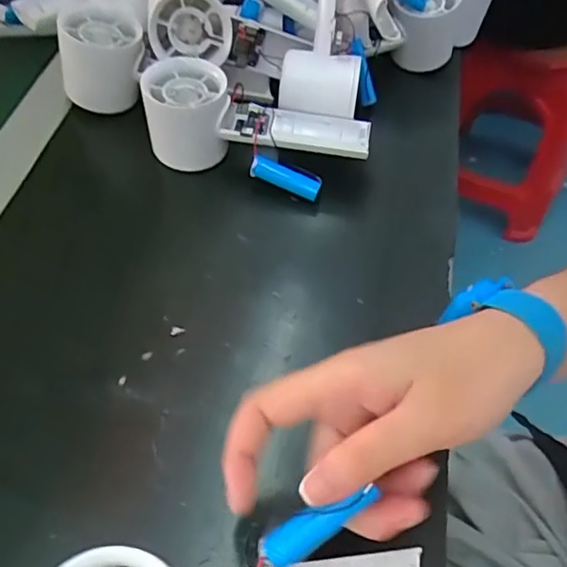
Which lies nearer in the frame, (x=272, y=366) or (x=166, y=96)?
(x=272, y=366)

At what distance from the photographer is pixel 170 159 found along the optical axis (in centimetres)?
42.9

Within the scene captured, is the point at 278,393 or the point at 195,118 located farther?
the point at 195,118

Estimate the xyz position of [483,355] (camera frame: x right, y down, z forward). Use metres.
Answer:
(0.080, 0.029, 0.229)

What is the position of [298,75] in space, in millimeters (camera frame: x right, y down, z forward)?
(12, -148, 431)

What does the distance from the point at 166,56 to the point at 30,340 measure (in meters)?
0.225

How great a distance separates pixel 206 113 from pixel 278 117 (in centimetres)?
5.8

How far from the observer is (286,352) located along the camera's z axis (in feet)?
1.124

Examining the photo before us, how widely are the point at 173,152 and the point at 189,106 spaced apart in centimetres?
3.8

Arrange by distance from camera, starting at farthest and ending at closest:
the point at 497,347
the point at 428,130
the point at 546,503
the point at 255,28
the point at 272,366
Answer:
the point at 428,130
the point at 255,28
the point at 546,503
the point at 272,366
the point at 497,347

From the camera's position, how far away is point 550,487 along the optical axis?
410 millimetres

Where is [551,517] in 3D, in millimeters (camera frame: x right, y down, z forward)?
(190, 166, 392)

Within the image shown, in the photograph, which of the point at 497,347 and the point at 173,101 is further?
the point at 173,101

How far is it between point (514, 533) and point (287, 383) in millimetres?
268

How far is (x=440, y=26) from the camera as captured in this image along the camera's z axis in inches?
19.73

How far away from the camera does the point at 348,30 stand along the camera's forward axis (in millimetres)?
452

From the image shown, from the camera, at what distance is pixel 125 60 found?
0.439 meters

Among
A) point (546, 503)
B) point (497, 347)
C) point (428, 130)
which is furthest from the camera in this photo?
point (428, 130)

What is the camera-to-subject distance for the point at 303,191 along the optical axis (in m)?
0.415

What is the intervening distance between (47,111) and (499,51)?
3.052ft

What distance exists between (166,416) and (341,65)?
0.897 feet

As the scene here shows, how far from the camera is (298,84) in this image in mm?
430

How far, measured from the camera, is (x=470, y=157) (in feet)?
5.297
